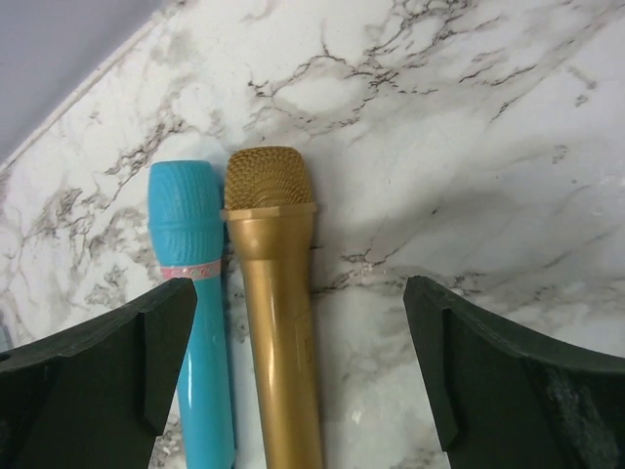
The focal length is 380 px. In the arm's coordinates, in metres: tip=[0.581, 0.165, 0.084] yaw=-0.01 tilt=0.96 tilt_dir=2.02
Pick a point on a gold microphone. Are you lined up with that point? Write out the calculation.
Gold microphone: at (270, 202)
Spot straight below the gripper: (368, 268)
Gap right in the image: about -0.031 m
Gap up in the image: about 0.034 m
Image right, in the arm's axes = (cos(yaw), sin(yaw)) = (cos(-0.01), sin(-0.01)) = (1.000, -0.010)
Image up, in the arm's axes = (-sin(yaw), cos(yaw)) = (0.010, 1.000)
Move = gap right * image right + gap up * image up = -0.031 * (1.000, -0.010) + 0.034 * (0.010, 1.000) = (-0.031, 0.034) m
New position = tip + move = (0.581, 0.165) + (-0.031, 0.034) = (0.550, 0.199) m
Length of the move = sqrt((-0.031)^2 + 0.034^2) = 0.046 m
Lined up (within 0.02 m)? 0.046 >= 0.02, so no
